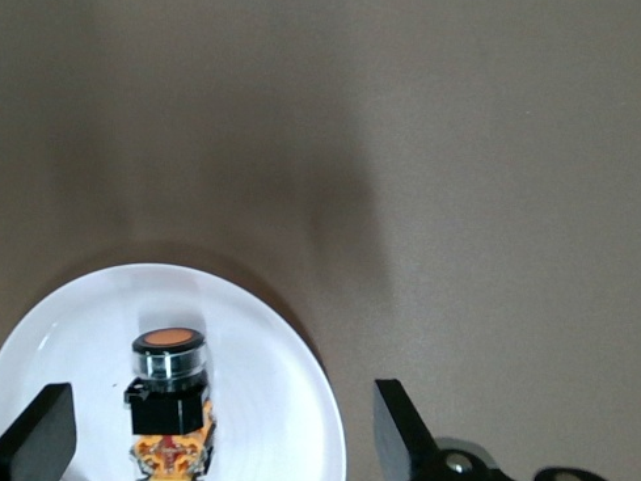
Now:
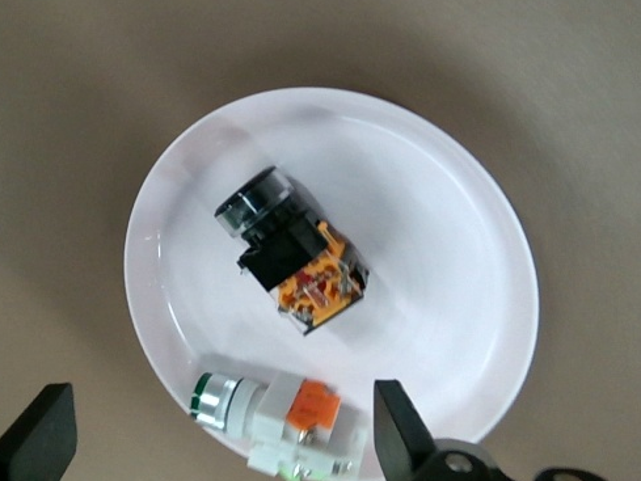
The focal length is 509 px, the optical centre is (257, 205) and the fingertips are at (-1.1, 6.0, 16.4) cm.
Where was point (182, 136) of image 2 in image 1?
[150, 263]
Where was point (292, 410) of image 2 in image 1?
out of view
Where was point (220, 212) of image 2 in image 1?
[139, 352]
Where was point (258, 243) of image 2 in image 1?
[152, 393]
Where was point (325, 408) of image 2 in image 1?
out of view
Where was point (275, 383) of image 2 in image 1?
out of view
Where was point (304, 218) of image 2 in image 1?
[199, 395]
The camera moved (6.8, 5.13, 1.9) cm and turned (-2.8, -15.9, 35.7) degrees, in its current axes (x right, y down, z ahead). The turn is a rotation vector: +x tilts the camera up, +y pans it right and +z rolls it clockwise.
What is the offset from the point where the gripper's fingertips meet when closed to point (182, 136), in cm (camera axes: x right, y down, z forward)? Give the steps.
Same point in image 1: (150, 263)
Lens distortion: small
Without the rotation = (150, 263) rotated by (2.8, 15.9, -35.7) degrees = (330, 247)
Disparity in x = 330 − 182 = 148 px
Pixels from centre = 330 − 257 = 73 px
Depth = (focal length × move right − pixels from centre × move ahead) / disparity = (509 × 6.8 − 73 × 1.9) / 148 = (3461.2 − 138.7) / 148 = 3322.5 / 148 = 22.4 cm
Right of the camera = (x − centre x) × depth / focal length = (182 − 257) × 22.4 / 509 = -3.3 cm
Down from the camera = (y − centre y) × depth / focal length = (136 − 205) × 22.4 / 509 = -3.0 cm
Offset = (right, down, depth) − fingertips = (-3.3, -3.0, 22.4) − (-1.1, 6.0, 16.4) = (-2.2, -9.0, 6.0) cm
Would closing now pinch that exact spot? no
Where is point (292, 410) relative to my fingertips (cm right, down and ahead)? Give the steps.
Same point in image 1: out of view, so can't triangulate
Estimated depth ≈ 22.9 cm
Right of the camera = (x − centre x) × depth / focal length = (292 − 257) × 22.9 / 509 = 1.6 cm
Down from the camera = (y − centre y) × depth / focal length = (410 − 205) × 22.9 / 509 = 9.2 cm
Offset = (right, down, depth) − fingertips = (1.6, 9.2, 22.9) − (-1.1, 6.0, 16.4) = (2.7, 3.2, 6.5) cm
Would closing now pinch that exact spot? no
